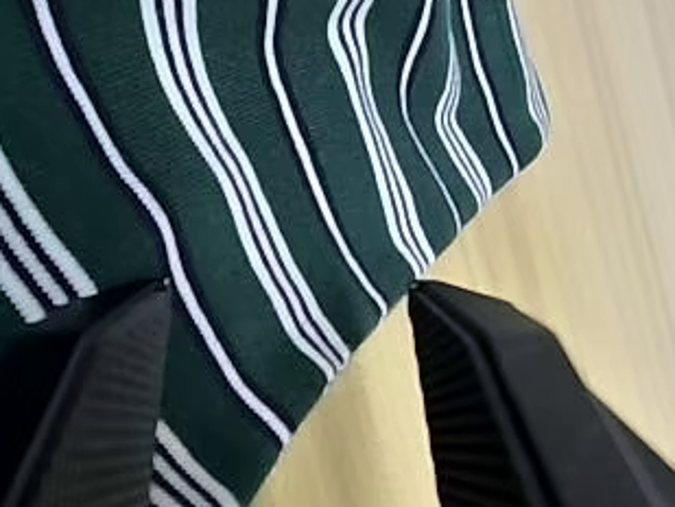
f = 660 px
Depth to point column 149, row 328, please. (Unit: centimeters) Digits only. 9.4
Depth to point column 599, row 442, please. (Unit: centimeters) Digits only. 6.6
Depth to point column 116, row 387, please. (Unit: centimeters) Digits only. 7.9
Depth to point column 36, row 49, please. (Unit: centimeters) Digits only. 8.8
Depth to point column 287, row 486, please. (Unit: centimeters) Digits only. 11.6
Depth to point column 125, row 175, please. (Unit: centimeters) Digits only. 9.9
